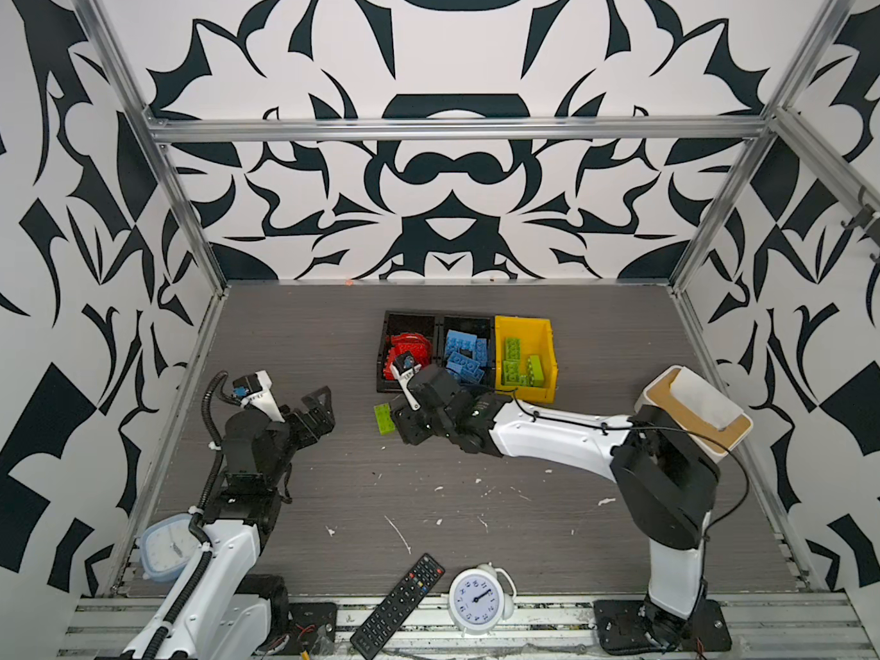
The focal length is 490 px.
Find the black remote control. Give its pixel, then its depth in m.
(384, 626), 0.740 m
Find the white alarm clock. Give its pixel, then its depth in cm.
(480, 598), 75.8 cm
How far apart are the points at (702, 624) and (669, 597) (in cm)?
20.1
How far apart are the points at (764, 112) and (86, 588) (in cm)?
149.4
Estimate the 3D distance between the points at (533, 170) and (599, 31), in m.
0.282
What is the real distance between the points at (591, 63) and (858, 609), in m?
1.011
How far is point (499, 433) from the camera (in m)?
0.630
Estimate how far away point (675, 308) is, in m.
1.236
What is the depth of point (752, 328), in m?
1.016
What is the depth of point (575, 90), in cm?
91.9
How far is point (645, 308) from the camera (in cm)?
124.3
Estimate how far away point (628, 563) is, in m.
0.821
